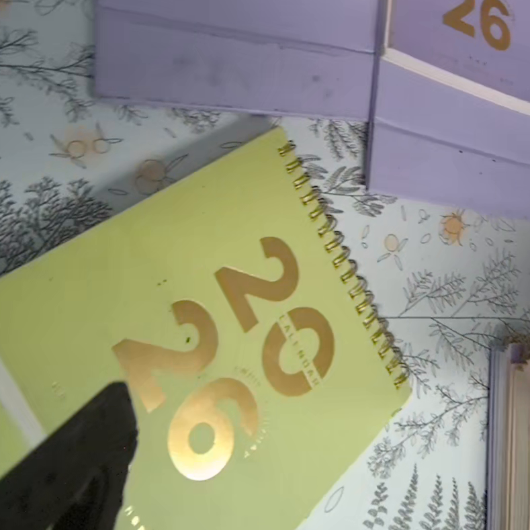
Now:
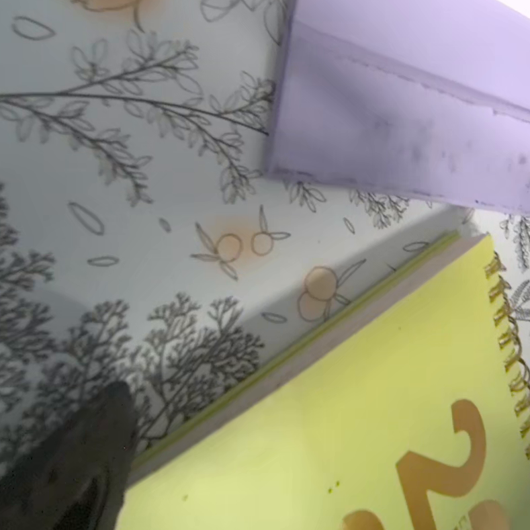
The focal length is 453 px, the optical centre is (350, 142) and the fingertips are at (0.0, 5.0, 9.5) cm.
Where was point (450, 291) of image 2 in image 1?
[246, 163]
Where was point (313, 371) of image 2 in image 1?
[136, 212]
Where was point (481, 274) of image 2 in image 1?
[275, 153]
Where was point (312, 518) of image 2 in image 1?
[146, 300]
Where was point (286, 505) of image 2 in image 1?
[125, 290]
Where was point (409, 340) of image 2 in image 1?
[215, 196]
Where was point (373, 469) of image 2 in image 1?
[194, 275]
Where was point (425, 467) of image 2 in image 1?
[241, 278]
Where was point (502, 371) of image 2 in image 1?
[309, 221]
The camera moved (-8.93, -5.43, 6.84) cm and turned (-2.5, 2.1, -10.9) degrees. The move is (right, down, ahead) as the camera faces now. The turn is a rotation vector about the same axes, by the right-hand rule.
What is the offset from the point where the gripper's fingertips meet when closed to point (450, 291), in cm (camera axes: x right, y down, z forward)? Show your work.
In image 1: (246, 163)
Lens distortion: small
With the camera's turn undone = (246, 163) rotated by (2.5, -2.1, 10.9) degrees = (228, 122)
Shift in x = 228 - 450 = -222 px
Pixels from centre = 228 - 350 = -122 px
Depth = (focal length * move right - pixels from centre * move ahead) / shift = (453 * (-8.93) - (-122) * 6.84) / (-222) = (-4045.29 - (-834.48)) / (-222) = -3210.81 / (-222) = 14.5 cm
Right of the camera ~ 3.2 cm
Down from the camera ~ 4.5 cm
From the fingertips = (right, down, depth) - fingertips = (3.2, 4.5, 14.5) - (0.0, 5.0, 9.5) = (3.2, -0.5, 5.0) cm
Is that point where the fingertips would close? no
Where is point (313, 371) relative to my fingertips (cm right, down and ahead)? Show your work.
In image 1: (136, 212)
Lens distortion: small
With the camera's turn undone = (136, 212) rotated by (2.5, -2.1, 10.9) degrees = (109, 149)
Shift in y = 149 - 371 = -222 px
Pixels from centre = 149 - 142 = 7 px
Depth = (focal length * move down - pixels from centre * move ahead) / shift = (453 * (-5.43) - 7 * 6.84) / (-222) = (-2459.79 - 47.88) / (-222) = -2507.67 / (-222) = 11.3 cm
Right of the camera ~ -0.9 cm
Down from the camera ~ 5.4 cm
From the fingertips = (right, down, depth) - fingertips = (-0.9, 5.4, 11.3) - (0.0, 5.0, 9.5) = (-0.9, 0.4, 1.8) cm
Is that point where the fingertips would close? maybe
